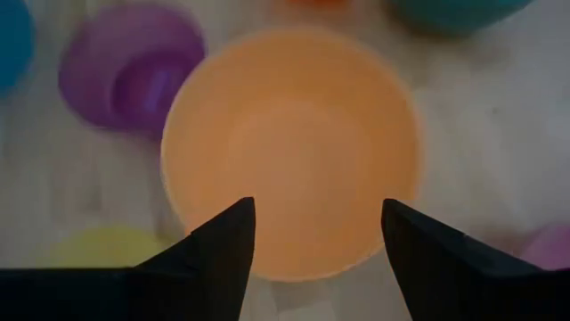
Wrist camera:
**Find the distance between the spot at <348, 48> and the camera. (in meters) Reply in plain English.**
The camera is separated from the spot at <348, 48> by 0.206 meters.

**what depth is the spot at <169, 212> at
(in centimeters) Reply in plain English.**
Measured from the camera, the spot at <169, 212> is 23.9 centimeters away.

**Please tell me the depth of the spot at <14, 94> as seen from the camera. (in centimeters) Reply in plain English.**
The spot at <14, 94> lies at roughly 26.5 centimeters from the camera.

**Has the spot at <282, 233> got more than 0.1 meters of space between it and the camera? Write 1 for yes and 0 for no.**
1

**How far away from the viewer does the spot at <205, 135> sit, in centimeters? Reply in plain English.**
The spot at <205, 135> sits 21.8 centimeters from the camera.

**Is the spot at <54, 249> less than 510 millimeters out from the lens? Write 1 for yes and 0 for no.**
1

